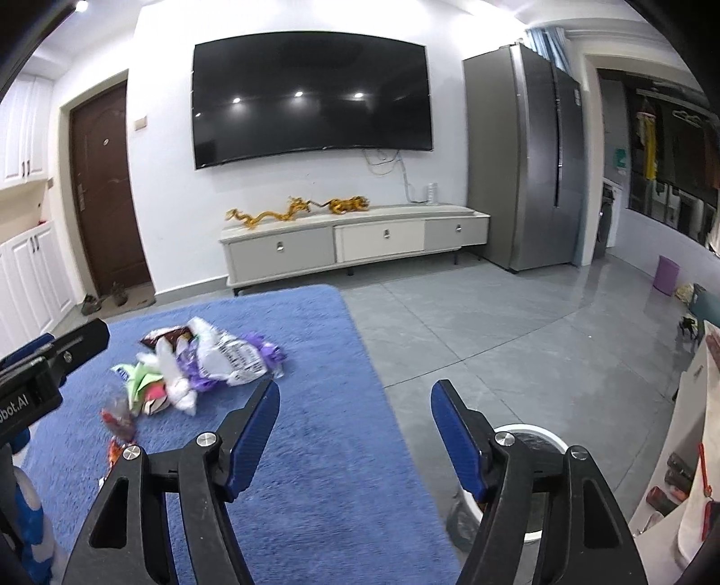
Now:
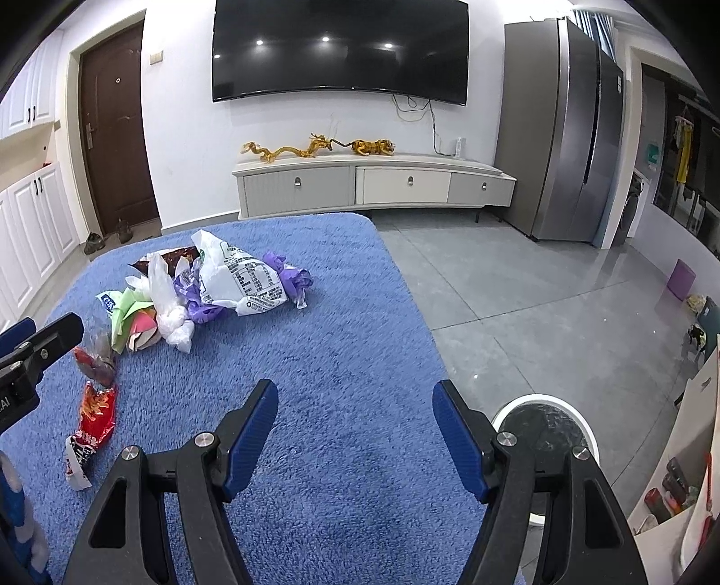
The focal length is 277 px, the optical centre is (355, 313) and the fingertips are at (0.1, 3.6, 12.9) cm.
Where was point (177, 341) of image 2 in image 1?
[184, 407]
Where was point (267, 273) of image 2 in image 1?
[250, 351]
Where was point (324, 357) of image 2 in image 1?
[296, 415]
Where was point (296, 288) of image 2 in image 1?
[273, 362]
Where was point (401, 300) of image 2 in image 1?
[358, 364]
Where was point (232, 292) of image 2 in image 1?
[224, 368]
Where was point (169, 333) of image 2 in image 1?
[177, 400]
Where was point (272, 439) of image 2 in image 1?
[259, 475]
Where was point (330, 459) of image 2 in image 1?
[301, 488]
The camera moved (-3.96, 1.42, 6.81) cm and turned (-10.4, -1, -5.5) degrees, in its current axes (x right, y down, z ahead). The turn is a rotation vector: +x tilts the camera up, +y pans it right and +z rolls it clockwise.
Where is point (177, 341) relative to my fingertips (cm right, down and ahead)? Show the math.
In image 1: (184, 407)
Lens distortion: too large to triangulate
Estimated depth ≈ 19.4 cm
Right of the camera ≈ -14.7 cm
Down from the camera ≈ 2.3 cm
From the fingertips = (right, down, depth) - fingertips = (-14.7, 2.3, 19.4) - (0.1, 3.6, 12.9) = (-14.8, -1.3, 6.5) cm
Would the fingertips close on that exact spot? no
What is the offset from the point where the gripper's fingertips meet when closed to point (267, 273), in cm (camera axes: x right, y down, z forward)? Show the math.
In image 1: (250, 351)
Lens distortion: too large to triangulate
Estimated depth ≈ 25.3 cm
Right of the camera ≈ -8.3 cm
Down from the camera ≈ -3.8 cm
From the fingertips = (right, down, depth) - fingertips = (-8.3, -3.8, 25.3) - (0.1, 3.6, 12.9) = (-8.4, -7.4, 12.4) cm
Would the fingertips close on that exact spot? no
